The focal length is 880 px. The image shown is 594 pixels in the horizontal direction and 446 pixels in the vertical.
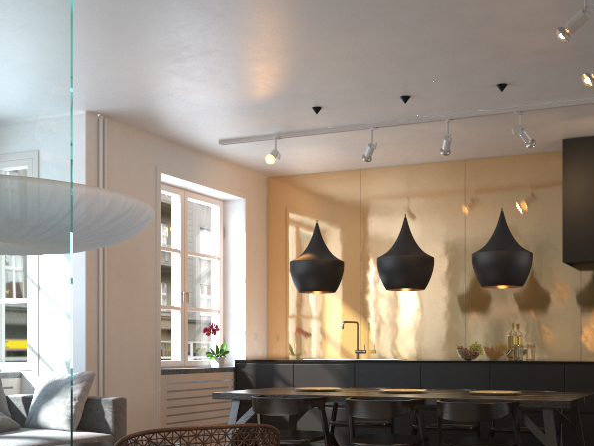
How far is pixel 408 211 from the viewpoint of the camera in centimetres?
869

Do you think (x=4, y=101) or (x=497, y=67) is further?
(x=497, y=67)

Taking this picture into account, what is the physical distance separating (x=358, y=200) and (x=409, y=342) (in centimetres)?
152

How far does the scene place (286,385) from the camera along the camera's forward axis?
8257mm

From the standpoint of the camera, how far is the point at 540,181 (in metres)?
8.14

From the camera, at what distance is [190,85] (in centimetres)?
627

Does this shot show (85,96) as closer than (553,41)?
No

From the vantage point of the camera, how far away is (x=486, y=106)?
6.70 meters

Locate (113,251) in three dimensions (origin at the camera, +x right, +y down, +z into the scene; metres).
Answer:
(-1.44, 0.23, 7.08)

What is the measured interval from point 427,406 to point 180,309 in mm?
2454

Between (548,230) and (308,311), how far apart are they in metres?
2.53

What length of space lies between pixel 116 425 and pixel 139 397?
118 cm

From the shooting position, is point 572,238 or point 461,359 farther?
point 461,359

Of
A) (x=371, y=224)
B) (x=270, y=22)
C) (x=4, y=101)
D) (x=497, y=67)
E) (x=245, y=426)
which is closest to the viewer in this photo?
(x=4, y=101)

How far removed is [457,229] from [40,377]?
647 cm

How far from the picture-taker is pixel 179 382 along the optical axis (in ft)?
26.2

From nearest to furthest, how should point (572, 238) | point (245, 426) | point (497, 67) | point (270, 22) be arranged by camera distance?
point (245, 426) < point (270, 22) < point (497, 67) < point (572, 238)

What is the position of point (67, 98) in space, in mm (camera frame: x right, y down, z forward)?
(-604, -322, 2435)

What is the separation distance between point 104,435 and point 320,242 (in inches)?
81.7

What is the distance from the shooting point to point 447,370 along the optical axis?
7579 mm

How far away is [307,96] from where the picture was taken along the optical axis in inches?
256

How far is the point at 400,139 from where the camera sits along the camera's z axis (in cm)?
774

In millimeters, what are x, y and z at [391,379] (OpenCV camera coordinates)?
(846, 1394, 7796)
